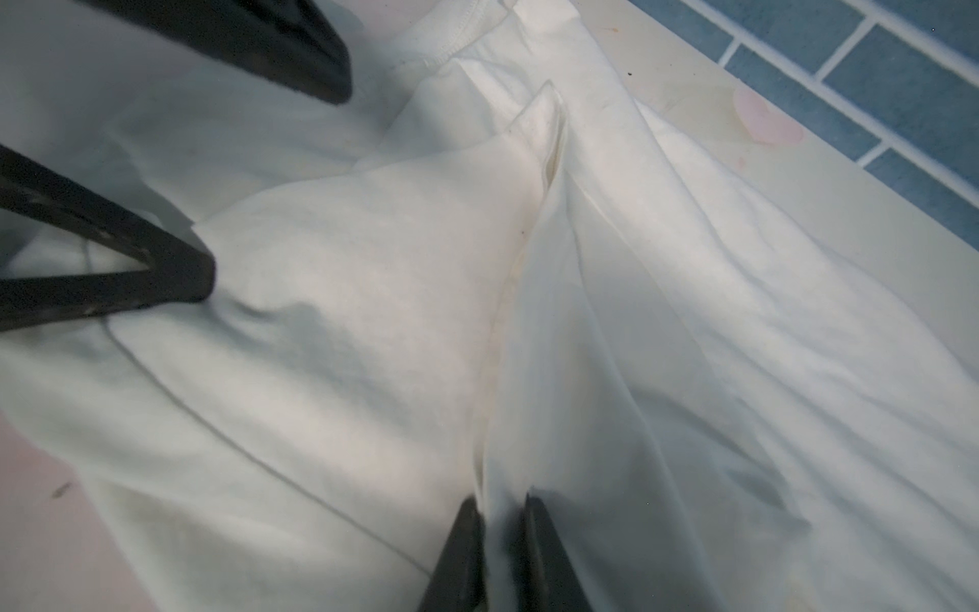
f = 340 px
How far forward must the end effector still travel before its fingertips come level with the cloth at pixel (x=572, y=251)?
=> roughly 0.076 m
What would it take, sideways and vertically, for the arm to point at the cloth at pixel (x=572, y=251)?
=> 0.033 m right and 0.047 m up
